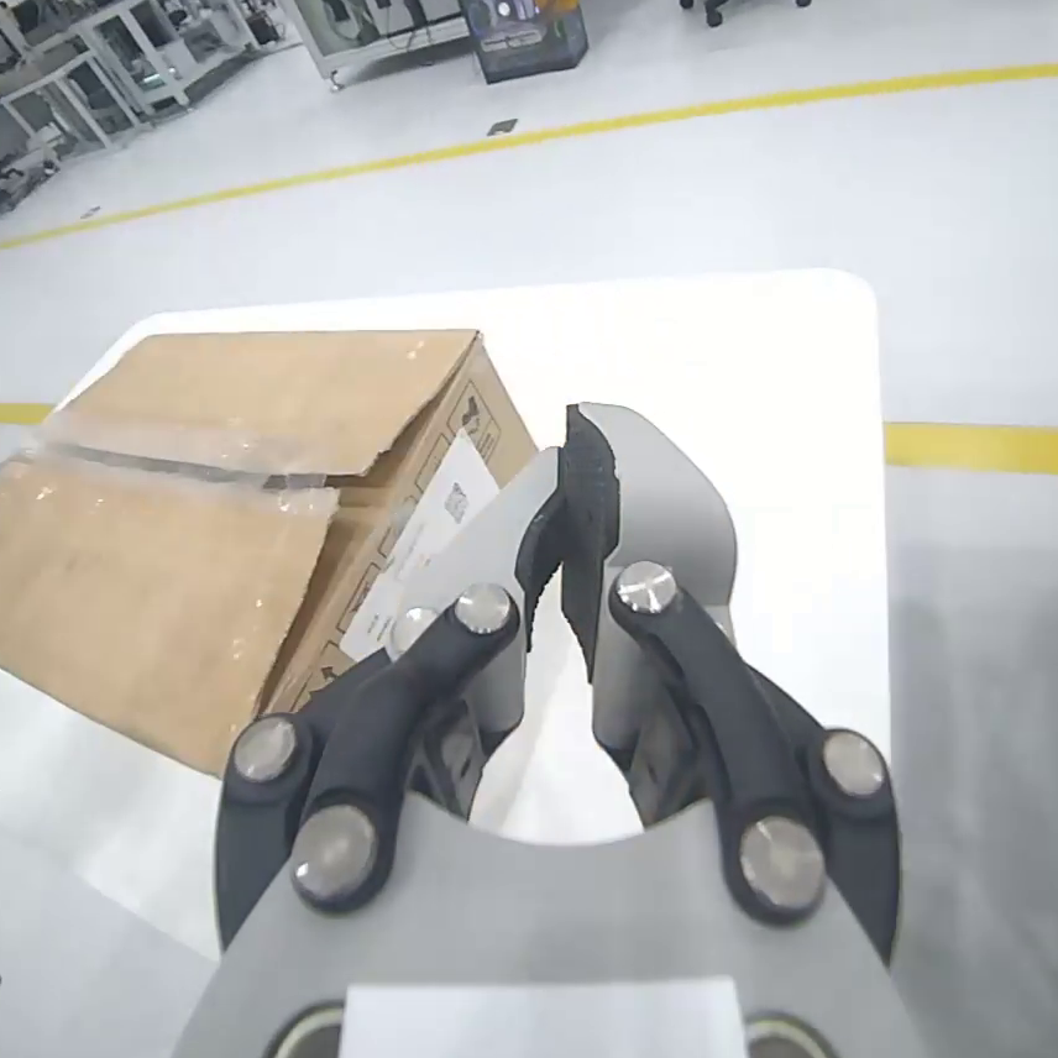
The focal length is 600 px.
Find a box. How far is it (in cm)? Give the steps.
Position in the image: (213, 530)
Edge pixels: (72, 706), (368, 331)
Size in pixels = √((368 - 72)² + (706 - 331)²) = 478 px
Physical size ≈ 23.6 cm
Distance from the camera = focal length · physical size / size in pixels = 600 · 23.6 / 478 = 29.6 cm
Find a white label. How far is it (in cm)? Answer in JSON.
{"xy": [619, 1052], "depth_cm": 4.3}
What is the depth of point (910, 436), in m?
1.089
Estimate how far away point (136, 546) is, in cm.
30.1
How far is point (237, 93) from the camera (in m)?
3.882
